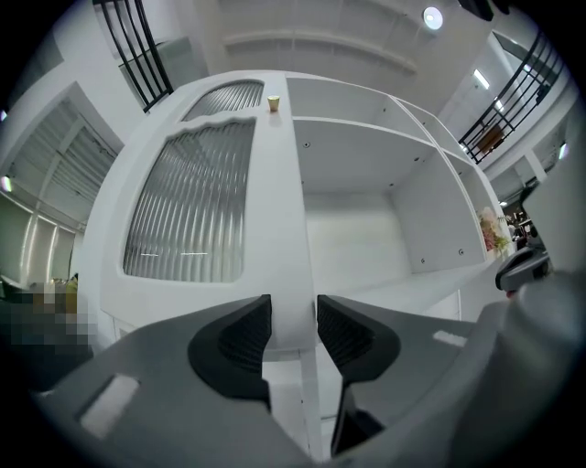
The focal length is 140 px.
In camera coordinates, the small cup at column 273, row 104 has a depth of 0.176 meters.
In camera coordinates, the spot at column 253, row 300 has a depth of 0.093 meters.
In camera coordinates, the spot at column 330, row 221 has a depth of 0.403 meters.
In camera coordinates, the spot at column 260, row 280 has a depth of 0.109 meters.
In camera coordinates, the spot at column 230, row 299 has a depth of 0.104 meters.
